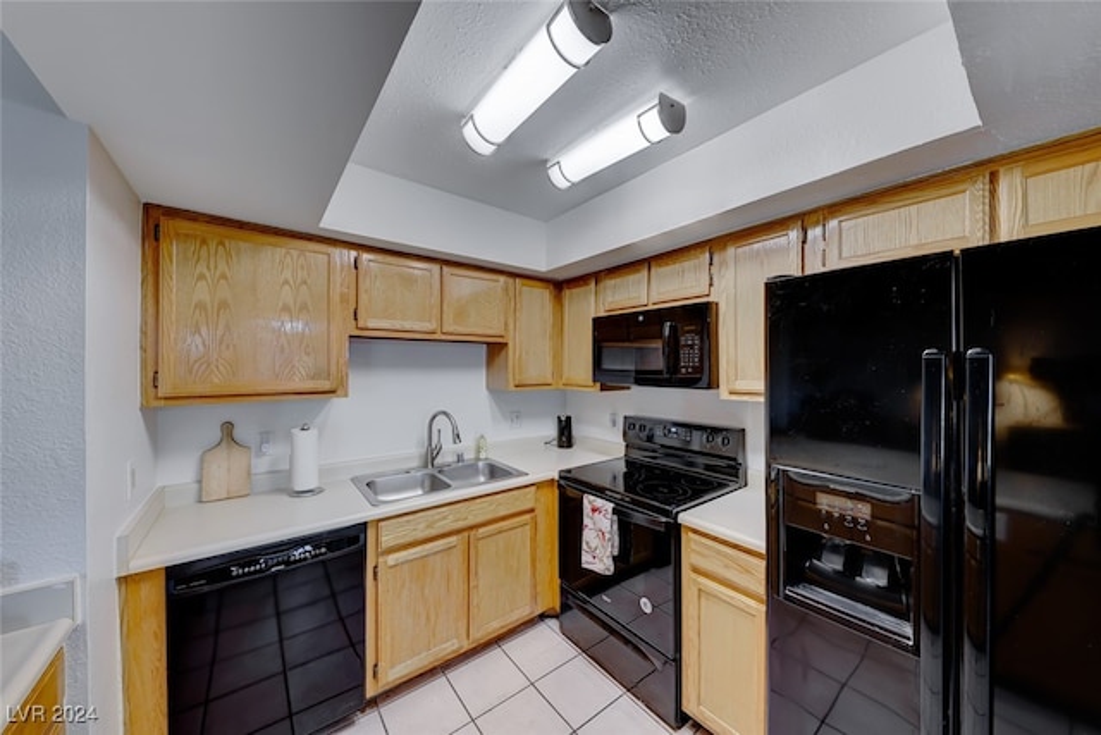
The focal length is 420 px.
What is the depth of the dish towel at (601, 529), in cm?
192.8
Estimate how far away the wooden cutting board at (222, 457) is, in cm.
185.7
